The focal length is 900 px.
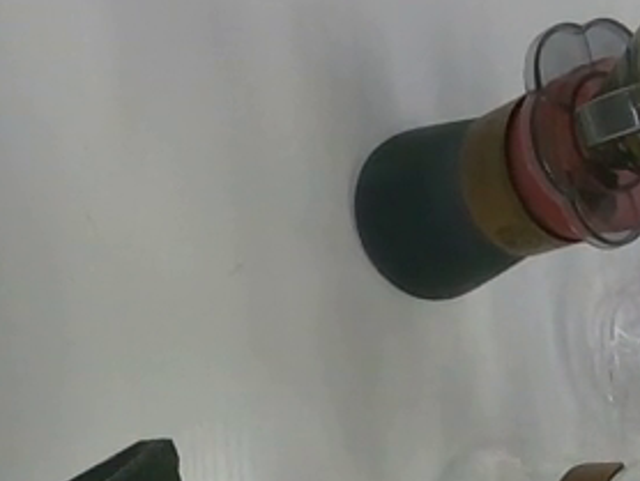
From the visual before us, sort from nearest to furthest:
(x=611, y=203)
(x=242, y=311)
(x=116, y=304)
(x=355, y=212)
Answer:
(x=611, y=203) → (x=116, y=304) → (x=242, y=311) → (x=355, y=212)

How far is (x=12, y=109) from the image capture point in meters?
0.387

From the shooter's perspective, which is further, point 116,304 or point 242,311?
point 242,311

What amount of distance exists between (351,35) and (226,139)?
99 millimetres

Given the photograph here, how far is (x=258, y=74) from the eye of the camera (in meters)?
0.452

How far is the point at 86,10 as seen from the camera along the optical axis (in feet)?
1.356

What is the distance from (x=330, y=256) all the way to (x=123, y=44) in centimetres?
13.4

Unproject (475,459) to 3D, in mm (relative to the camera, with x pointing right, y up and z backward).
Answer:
(83, -117, -468)

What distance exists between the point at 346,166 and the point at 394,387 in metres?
0.115

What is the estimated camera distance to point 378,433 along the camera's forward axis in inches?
17.33

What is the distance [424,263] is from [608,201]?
0.363 feet

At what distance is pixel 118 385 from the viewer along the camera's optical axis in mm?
381

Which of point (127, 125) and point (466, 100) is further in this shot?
point (466, 100)

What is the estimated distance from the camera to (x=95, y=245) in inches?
15.37

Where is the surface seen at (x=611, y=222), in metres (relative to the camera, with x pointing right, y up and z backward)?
(0.117, 0.007, -0.356)

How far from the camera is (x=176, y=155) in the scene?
41.9 centimetres

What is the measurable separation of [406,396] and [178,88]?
18.4cm

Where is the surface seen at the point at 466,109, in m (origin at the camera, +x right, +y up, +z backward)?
(0.084, 0.074, -0.519)

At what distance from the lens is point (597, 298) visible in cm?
54.4

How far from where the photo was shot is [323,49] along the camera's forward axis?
18.70 inches

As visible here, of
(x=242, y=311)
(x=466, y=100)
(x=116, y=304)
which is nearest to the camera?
(x=116, y=304)

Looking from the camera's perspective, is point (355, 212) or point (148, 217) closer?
point (148, 217)

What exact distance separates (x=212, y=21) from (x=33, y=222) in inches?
5.23
